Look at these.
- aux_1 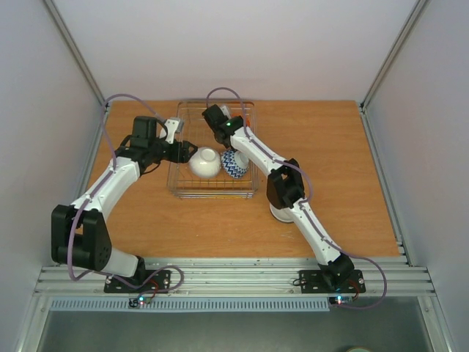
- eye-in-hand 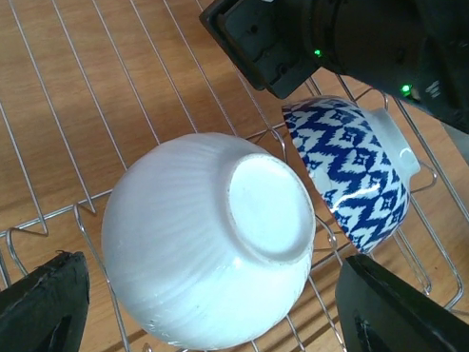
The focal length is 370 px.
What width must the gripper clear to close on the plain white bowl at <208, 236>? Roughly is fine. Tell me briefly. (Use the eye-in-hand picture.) About 104 millimetres across.
